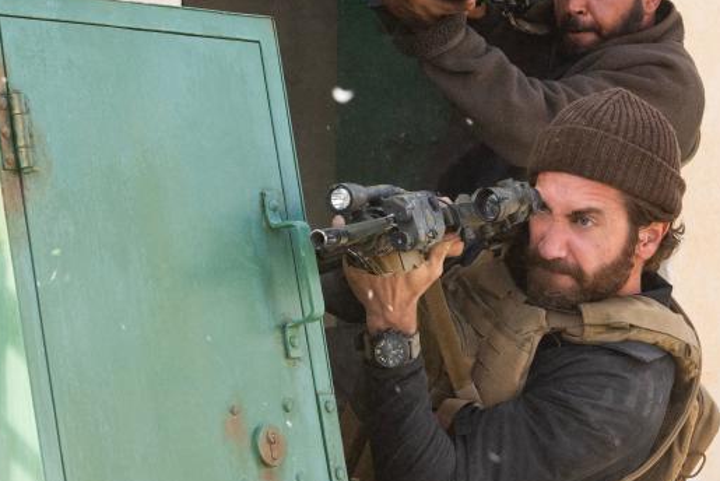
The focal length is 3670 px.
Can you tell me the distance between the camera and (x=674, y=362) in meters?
6.92

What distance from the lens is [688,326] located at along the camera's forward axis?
691 cm

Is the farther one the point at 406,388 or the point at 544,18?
the point at 544,18

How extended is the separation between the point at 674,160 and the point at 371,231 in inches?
57.0

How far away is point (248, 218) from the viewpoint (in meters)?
5.35

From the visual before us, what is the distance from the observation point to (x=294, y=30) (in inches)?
469

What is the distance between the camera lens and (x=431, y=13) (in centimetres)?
727

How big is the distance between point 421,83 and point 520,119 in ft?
9.12

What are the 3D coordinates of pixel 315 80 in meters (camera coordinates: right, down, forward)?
(-0.14, -0.51, 11.73)

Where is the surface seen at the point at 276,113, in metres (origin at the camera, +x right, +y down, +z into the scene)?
(-0.13, -0.19, 5.55)

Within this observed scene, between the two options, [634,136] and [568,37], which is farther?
[568,37]

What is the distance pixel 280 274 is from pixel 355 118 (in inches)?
209

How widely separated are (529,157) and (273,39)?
1699 millimetres

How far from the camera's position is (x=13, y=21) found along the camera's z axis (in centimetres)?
484

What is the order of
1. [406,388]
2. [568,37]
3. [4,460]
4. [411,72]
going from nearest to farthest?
[4,460]
[406,388]
[568,37]
[411,72]

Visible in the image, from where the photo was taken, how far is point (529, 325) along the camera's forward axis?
22.5ft

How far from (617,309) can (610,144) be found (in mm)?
306

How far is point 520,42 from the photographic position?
8503mm

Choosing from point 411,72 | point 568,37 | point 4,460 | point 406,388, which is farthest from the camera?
point 411,72

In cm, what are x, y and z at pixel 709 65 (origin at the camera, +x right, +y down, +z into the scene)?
(102, -51, 1067)

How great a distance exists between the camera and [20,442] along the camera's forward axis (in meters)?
4.67

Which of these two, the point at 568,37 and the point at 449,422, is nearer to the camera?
the point at 449,422

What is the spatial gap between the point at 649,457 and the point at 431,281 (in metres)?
0.97
